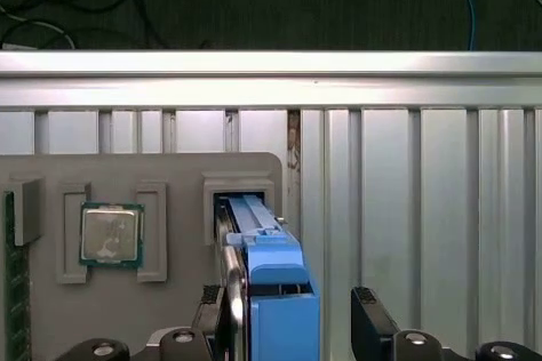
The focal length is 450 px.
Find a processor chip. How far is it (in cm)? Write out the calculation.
Location: (112, 231)
Edges: (80, 233), (142, 236)
Size in the image = √((142 - 80)² + (236 - 233)²) = 62 px
Physical size ≈ 3.6 cm
Depth = focal length · physical size / size in the image = 450 · 3.6 / 62 = 26.1 cm
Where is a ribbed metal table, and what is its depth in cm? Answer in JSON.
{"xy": [462, 192], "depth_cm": 30.0}
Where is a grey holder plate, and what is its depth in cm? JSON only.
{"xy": [176, 175], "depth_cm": 27.8}
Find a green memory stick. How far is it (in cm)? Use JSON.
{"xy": [9, 273], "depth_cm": 25.0}
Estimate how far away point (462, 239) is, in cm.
30.0
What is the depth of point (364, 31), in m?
1.15
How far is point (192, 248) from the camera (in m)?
0.28
